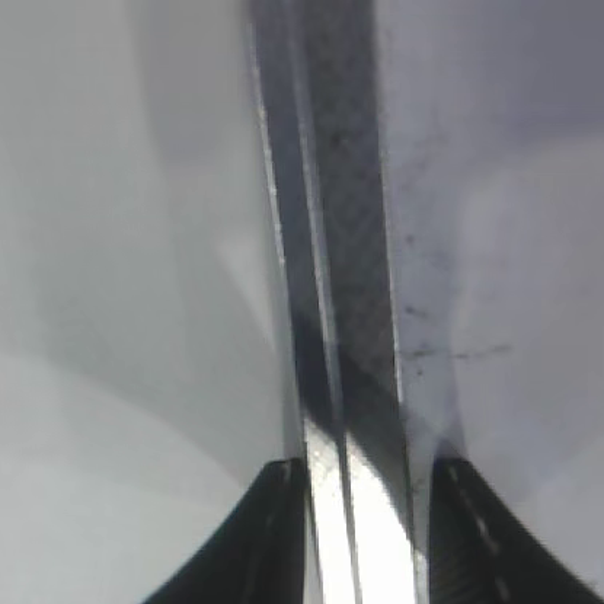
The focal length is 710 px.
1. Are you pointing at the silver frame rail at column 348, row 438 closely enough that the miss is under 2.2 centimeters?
Yes
